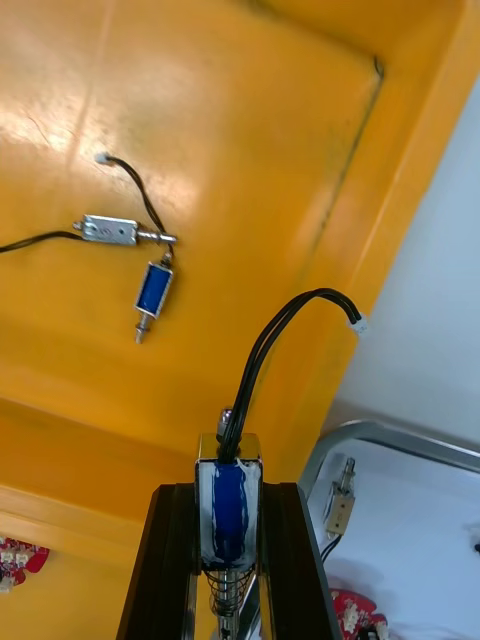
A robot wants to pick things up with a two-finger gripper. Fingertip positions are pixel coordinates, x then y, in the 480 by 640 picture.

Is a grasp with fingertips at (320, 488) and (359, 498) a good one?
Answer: Yes

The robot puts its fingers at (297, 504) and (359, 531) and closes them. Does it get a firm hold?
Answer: Yes

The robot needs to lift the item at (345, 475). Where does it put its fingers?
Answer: [[313, 487], [365, 501]]

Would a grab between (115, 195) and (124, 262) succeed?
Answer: Yes

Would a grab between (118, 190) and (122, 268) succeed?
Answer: Yes

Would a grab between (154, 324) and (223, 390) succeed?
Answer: No

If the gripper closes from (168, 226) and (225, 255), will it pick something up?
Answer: No

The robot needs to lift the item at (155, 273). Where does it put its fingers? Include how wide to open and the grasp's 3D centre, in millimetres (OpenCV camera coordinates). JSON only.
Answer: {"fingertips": [[126, 275], [185, 299]], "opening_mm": 38, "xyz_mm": [-44, -14, 236]}

